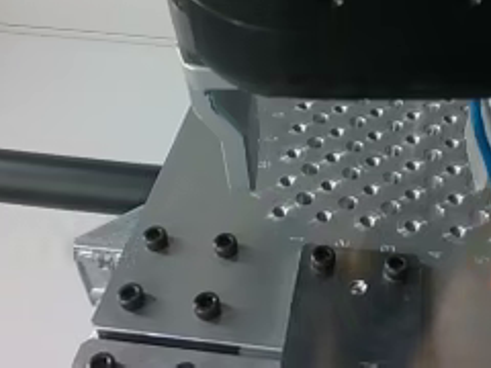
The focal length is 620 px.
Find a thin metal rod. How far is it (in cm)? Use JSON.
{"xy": [35, 178], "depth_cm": 33.8}
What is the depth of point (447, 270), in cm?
26.1
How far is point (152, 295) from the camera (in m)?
0.248
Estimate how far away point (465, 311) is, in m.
0.246
